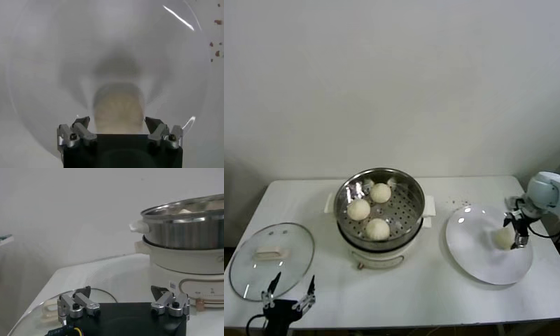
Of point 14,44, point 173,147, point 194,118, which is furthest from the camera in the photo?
point 194,118

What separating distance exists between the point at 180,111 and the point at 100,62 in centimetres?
16.5

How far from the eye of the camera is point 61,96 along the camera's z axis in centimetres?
24.5

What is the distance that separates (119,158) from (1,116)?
0.218 m

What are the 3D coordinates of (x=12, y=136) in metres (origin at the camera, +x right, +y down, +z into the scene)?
(-0.165, 0.086, 0.242)

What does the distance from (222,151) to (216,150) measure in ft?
0.042

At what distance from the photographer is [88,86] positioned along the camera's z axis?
25.0 cm

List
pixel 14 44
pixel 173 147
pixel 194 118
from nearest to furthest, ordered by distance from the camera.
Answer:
pixel 173 147, pixel 14 44, pixel 194 118

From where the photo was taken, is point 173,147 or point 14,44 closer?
point 173,147

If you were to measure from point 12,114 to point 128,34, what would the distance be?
23.3cm

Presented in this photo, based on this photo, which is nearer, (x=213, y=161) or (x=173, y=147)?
(x=173, y=147)

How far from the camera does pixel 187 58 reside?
10.18 inches

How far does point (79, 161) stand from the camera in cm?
12.5

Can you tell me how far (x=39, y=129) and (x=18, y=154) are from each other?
0.186ft

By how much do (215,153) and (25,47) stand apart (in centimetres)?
37.9

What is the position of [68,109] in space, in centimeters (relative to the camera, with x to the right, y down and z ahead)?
(-7.3, 4.2, 24.8)

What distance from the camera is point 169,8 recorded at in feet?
0.800

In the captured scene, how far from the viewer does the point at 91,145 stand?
0.145 meters

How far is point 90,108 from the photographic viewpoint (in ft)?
0.878

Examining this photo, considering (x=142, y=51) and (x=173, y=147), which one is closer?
(x=173, y=147)

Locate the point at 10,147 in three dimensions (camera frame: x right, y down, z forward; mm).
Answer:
(-168, 105, 243)

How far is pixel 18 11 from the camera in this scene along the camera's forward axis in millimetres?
235

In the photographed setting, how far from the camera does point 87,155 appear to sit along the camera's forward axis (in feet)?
0.430
